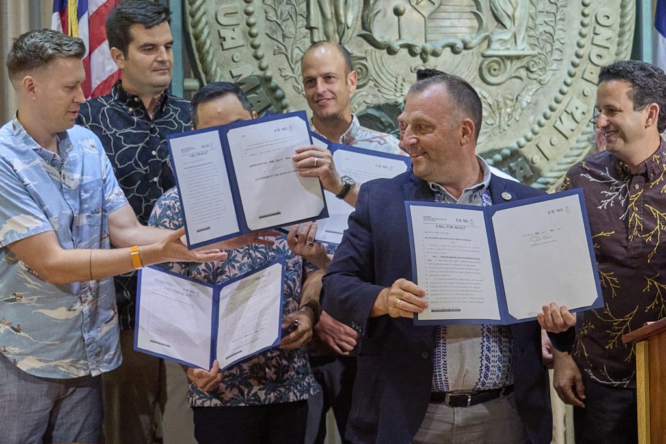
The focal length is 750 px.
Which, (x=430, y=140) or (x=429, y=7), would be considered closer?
(x=430, y=140)

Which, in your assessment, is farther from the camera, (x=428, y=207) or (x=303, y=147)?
(x=303, y=147)

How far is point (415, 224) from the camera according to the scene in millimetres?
2121

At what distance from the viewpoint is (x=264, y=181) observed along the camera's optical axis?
8.58ft

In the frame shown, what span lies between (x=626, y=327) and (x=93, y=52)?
2826 mm

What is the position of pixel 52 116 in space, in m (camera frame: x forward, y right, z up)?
(2.80, -1.05, 0.40)

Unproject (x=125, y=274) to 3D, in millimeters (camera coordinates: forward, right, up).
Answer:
(3324, -919, -234)

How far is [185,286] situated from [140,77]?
1.22m

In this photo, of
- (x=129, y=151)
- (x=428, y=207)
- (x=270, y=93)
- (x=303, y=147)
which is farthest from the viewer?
(x=270, y=93)

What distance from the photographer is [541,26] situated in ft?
14.1

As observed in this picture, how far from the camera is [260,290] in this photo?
2.66 m

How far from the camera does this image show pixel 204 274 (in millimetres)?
2789

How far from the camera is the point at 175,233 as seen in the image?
2.63 meters

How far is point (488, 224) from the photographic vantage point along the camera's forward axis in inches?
86.2

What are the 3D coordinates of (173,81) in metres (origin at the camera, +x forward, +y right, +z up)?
(3.93, -0.84, 0.74)

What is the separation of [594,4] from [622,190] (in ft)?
6.25

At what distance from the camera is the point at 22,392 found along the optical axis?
8.89 ft

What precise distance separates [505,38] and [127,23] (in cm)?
208

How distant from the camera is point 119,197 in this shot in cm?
305

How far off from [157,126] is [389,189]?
4.85 feet

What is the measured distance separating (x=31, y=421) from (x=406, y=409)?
1.42 metres

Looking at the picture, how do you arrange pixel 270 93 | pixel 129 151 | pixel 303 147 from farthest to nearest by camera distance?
pixel 270 93 > pixel 129 151 > pixel 303 147

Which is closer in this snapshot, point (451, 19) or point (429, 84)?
point (429, 84)
